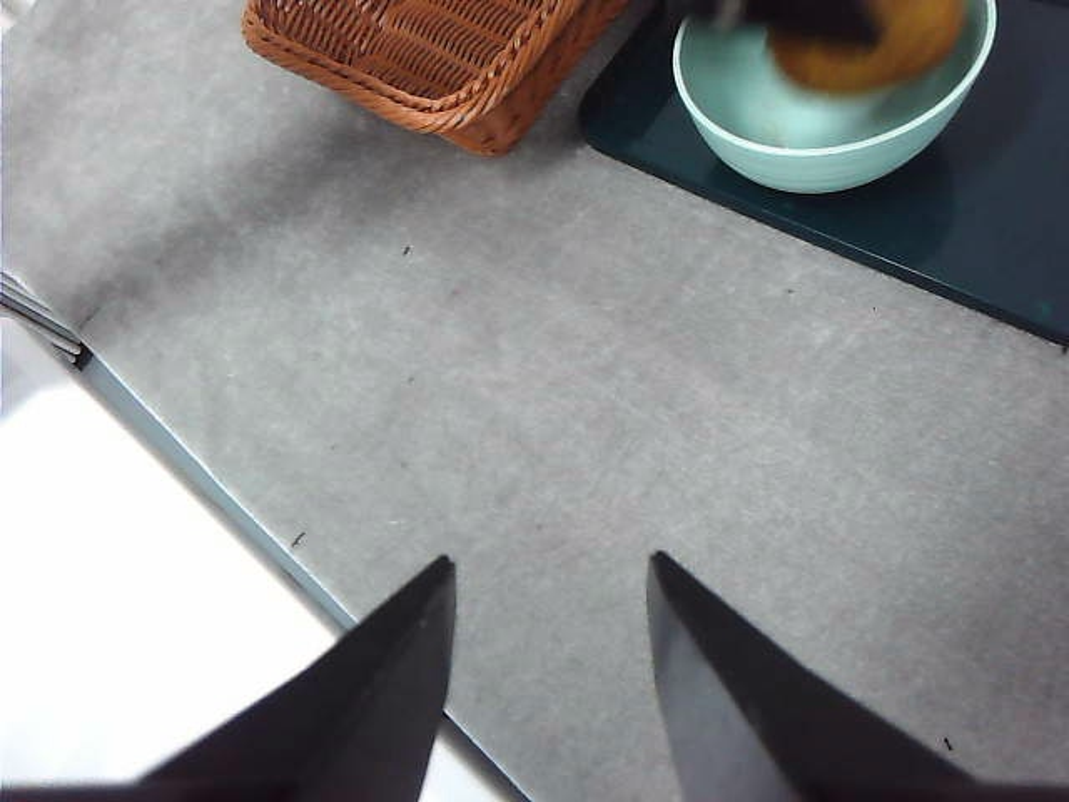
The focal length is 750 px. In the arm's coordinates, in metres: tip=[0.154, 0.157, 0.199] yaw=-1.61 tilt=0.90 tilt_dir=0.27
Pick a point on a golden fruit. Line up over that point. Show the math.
Golden fruit: pixel (869, 50)
Spot straight below the gripper: (718, 694)
Error right in the image ≈ 0.089 m
Error up in the image ≈ 0.230 m
Image right, in the arm's axes = (cos(yaw), sin(yaw)) = (cos(-1.61), sin(-1.61)) = (-0.039, -0.999)
Image up, in the arm's axes = (-sin(yaw), cos(yaw)) = (0.999, -0.039)
Move = error right × image right + error up × image up = 0.089 × (-0.039, -0.999) + 0.230 × (0.999, -0.039) = (0.226, -0.098) m
Goal = tip + move = (0.154, 0.157) + (0.226, -0.098) = (0.380, 0.059) m
Distance to move = √(0.226² + (-0.098)²) = 0.246 m
Already lined up (within 0.02 m)? 0.246 ≥ 0.02, so no
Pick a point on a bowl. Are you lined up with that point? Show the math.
Bowl: pixel (835, 126)
Spot straight below the gripper: (718, 694)
Error right in the image ≈ 0.077 m
Error up in the image ≈ 0.238 m
Image right, in the arm's axes = (cos(yaw), sin(yaw)) = (cos(-1.61), sin(-1.61)) = (-0.039, -0.999)
Image up, in the arm's axes = (-sin(yaw), cos(yaw)) = (0.999, -0.039)
Move = error right × image right + error up × image up = 0.077 × (-0.039, -0.999) + 0.238 × (0.999, -0.039) = (0.235, -0.086) m
Goal = tip + move = (0.154, 0.157) + (0.235, -0.086) = (0.389, 0.071) m
Distance to move = √(0.235² + (-0.086)²) = 0.250 m
Lined up (within 0.02 m)? 0.250 ≥ 0.02, so no
